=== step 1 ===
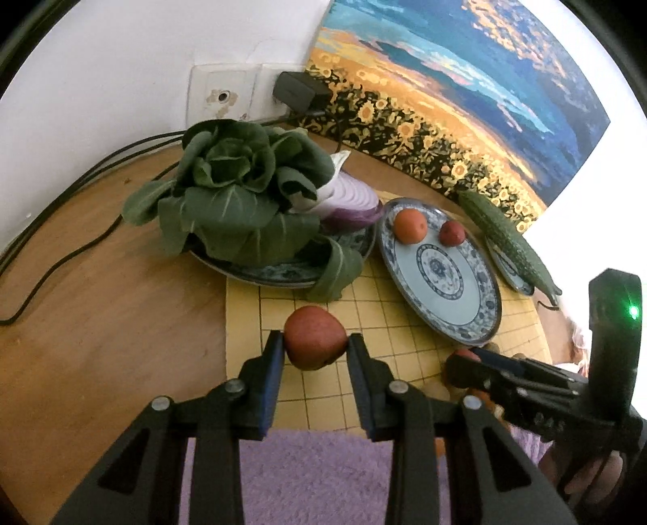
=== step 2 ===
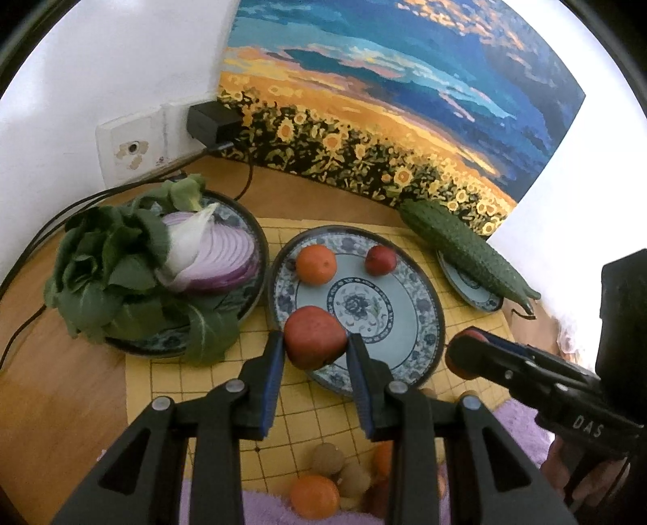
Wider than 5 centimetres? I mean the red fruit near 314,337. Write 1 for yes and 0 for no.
0
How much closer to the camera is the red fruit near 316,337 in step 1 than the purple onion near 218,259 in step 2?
4.5 centimetres
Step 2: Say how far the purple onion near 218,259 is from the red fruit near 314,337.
8.6 centimetres
